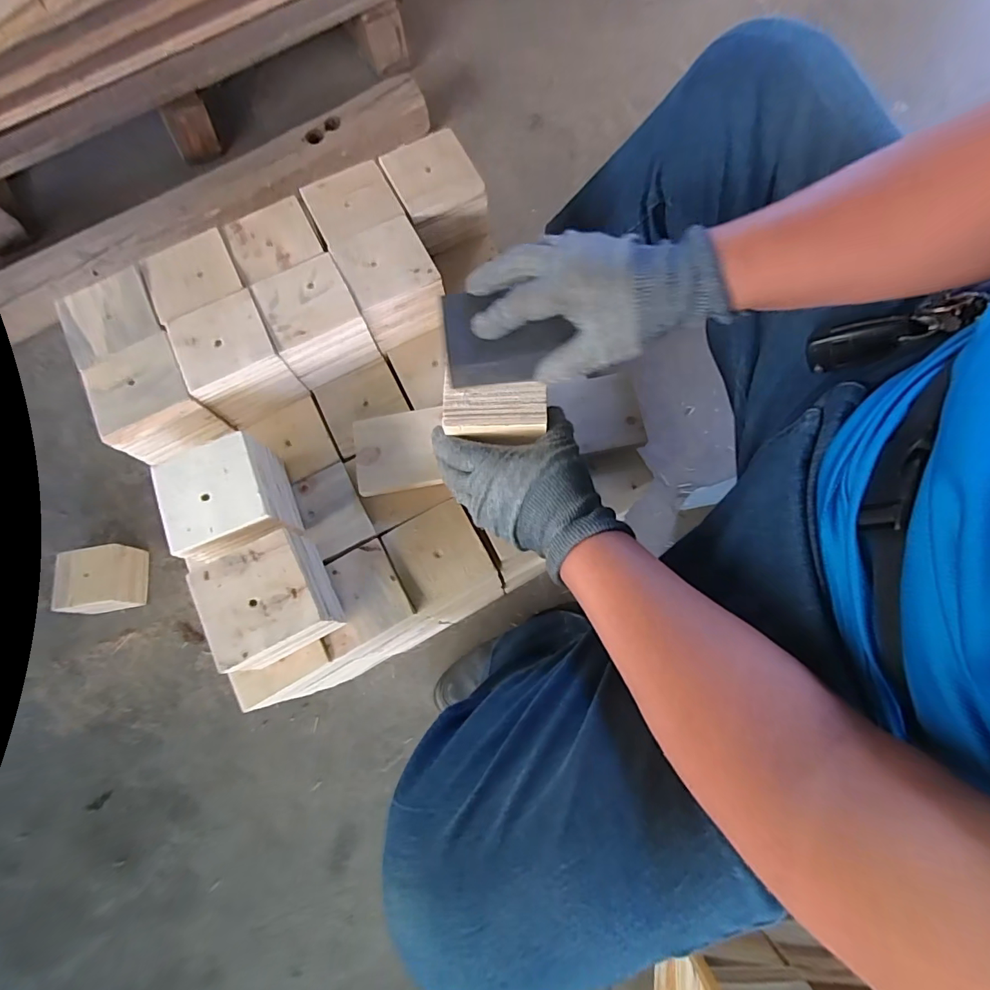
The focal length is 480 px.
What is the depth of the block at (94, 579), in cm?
77.9
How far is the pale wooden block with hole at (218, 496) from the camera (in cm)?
47.5
